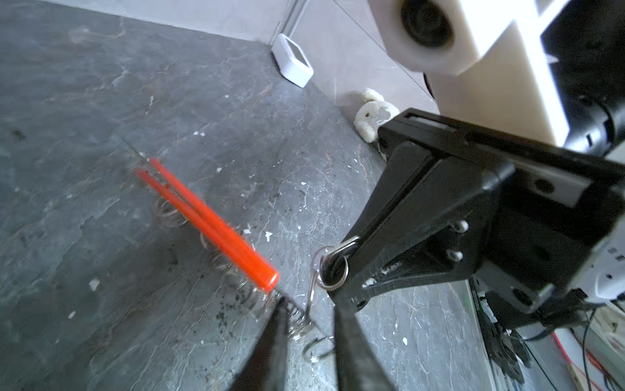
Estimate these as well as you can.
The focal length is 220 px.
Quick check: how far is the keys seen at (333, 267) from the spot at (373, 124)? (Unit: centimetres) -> About 53.8 cm
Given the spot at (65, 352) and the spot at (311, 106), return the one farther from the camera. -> The spot at (311, 106)
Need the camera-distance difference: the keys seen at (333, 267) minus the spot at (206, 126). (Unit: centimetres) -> About -18.0 cm
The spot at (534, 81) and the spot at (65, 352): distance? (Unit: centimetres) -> About 23.7 cm
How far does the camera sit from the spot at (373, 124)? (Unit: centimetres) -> About 58.1 cm
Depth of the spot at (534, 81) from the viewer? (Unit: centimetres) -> About 7.0 cm
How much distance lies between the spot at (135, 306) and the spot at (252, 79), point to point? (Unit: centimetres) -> About 39.4 cm
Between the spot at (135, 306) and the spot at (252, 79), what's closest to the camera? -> The spot at (135, 306)
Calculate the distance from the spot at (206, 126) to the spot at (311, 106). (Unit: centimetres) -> About 30.6 cm
